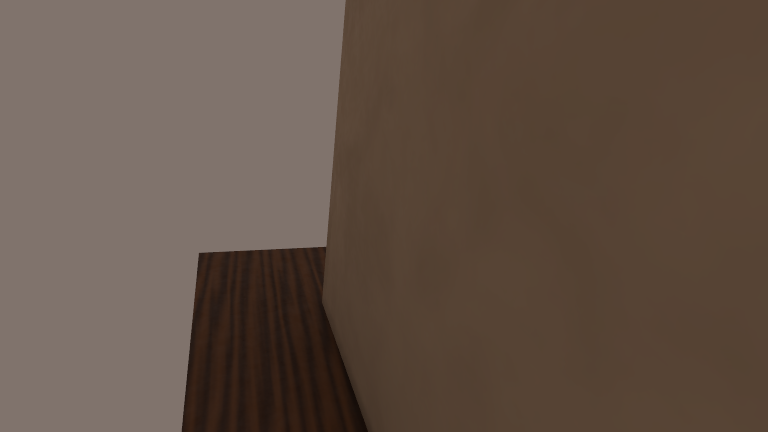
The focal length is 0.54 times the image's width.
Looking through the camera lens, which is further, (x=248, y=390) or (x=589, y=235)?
(x=248, y=390)

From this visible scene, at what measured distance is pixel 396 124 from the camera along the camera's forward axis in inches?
34.50

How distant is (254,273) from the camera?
1.735 m

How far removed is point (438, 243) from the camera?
2.342ft

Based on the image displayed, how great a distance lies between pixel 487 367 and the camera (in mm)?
586

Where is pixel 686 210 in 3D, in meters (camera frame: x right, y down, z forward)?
(0.236, -0.004, 0.328)

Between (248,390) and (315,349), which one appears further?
(315,349)

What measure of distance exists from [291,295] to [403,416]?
33.67 inches

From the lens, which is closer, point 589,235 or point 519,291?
point 589,235

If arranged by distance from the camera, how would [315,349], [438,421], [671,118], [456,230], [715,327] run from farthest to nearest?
[315,349] → [438,421] → [456,230] → [671,118] → [715,327]

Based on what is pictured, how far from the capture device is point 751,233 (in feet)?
0.945

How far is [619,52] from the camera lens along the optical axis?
381 millimetres

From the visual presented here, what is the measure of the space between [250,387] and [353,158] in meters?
0.708

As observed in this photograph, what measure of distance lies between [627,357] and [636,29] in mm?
290

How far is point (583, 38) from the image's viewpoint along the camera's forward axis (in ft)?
1.373

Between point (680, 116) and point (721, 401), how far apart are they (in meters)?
0.216

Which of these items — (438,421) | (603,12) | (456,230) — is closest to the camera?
(603,12)

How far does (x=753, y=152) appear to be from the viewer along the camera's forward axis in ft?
0.938

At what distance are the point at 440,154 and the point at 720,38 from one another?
425mm

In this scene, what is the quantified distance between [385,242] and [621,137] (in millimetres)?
623

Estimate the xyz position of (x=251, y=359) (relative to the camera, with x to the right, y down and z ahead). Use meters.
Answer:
(-0.405, 0.439, 1.287)

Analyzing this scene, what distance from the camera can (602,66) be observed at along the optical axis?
1.307ft

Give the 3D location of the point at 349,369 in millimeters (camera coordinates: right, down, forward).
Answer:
(-103, 460, 1260)
